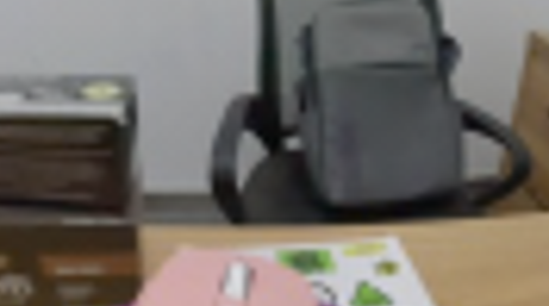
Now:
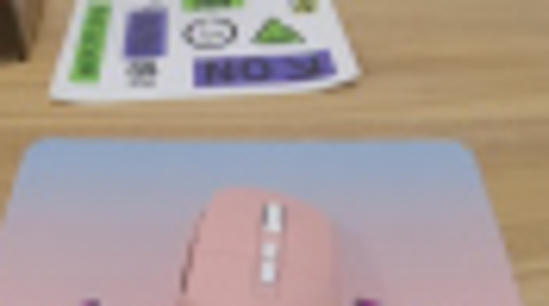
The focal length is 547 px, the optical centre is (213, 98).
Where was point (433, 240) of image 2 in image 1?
out of view
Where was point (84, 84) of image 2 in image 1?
out of view
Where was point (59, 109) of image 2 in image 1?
out of view
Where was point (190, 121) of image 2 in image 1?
out of view
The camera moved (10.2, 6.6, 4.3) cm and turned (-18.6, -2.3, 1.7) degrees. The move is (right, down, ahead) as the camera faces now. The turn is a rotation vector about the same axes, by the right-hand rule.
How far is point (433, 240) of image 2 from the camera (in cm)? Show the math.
In image 1: out of view, so can't triangulate
Estimated depth ≈ 25.5 cm
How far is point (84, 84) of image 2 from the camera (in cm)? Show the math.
In image 1: out of view, so can't triangulate
Estimated depth ≈ 35.7 cm
